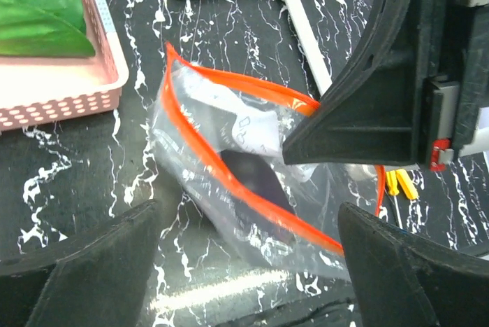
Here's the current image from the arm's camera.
In the left-right direction, how far is the bok choy from the fingers?
(a) 9.9 inches left
(b) 9.9 inches right
-> a
Distance from the jaw tips to the bag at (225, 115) along the approach axis?
(a) 1.4 inches
(b) 2.6 inches
-> b
Left/right offset of the basket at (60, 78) with respect to the end effector?
(a) 9.6 inches right
(b) 9.6 inches left
-> b
How far does the bag sit to either side of the jaws?
-> 0.6 inches left.
Along the tool's pointing axis, how far past the tip is the bok choy?
(a) 20.9 inches
(b) 9.7 inches
(c) 4.5 inches
-> b
